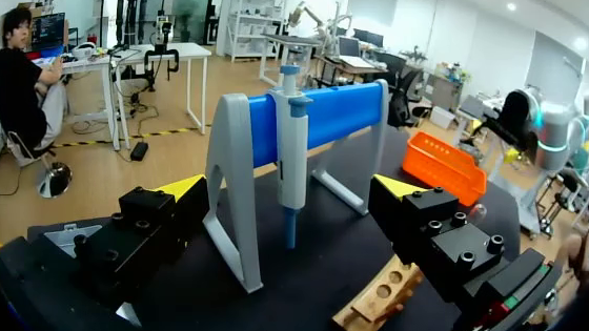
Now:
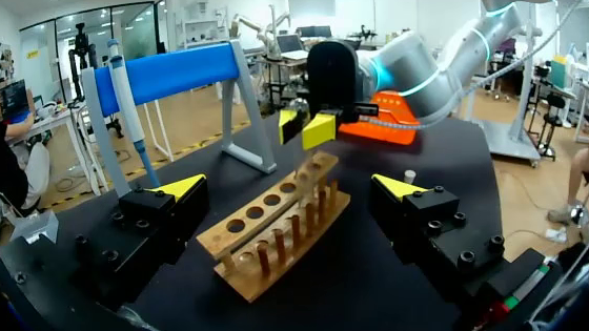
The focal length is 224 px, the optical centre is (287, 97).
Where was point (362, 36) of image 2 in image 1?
[413, 56]
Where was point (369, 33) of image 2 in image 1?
[420, 55]
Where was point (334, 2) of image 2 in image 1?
[394, 14]
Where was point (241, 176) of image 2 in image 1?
[336, 213]
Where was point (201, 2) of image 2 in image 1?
out of view
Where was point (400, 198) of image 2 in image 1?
on the gripper
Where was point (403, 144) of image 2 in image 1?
[463, 204]
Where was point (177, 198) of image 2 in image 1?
on the gripper
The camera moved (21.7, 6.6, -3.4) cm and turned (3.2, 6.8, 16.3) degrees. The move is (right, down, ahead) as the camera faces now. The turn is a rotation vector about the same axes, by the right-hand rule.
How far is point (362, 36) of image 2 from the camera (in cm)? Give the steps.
Match in image 1: (413, 56)
Lens distortion: too large to triangulate
Depth by eye ≈ 428.2 cm
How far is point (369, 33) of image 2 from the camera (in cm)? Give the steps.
Match in image 1: (420, 55)
Lens distortion: too large to triangulate
Depth by eye ≈ 431.6 cm
